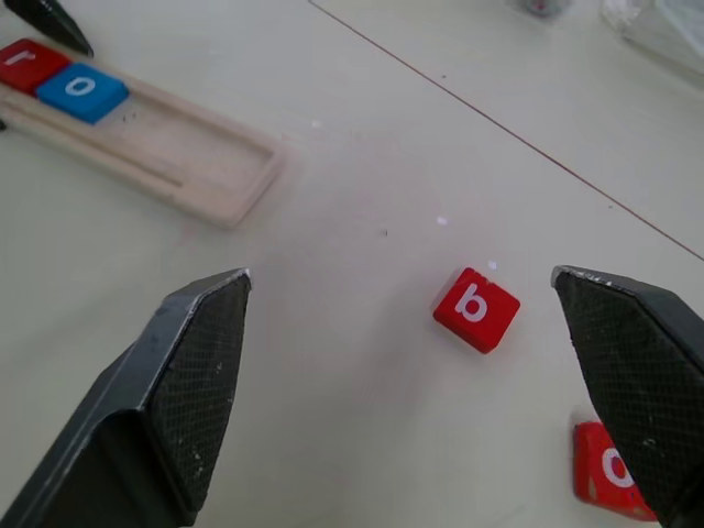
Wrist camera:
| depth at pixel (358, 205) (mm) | 223 |
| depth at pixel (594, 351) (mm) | 87 |
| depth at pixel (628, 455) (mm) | 75 |
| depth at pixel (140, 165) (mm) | 213 |
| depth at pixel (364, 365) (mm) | 178 |
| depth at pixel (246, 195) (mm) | 214 |
